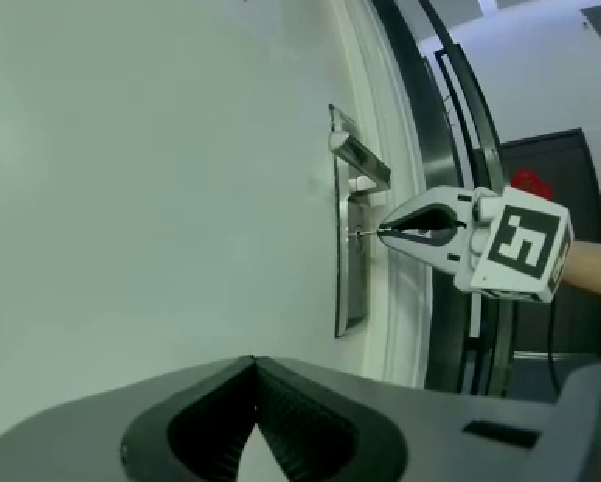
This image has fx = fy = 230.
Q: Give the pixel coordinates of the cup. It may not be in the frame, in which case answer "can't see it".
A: can't see it
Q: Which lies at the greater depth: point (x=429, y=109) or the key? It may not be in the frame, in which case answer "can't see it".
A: Point (x=429, y=109).
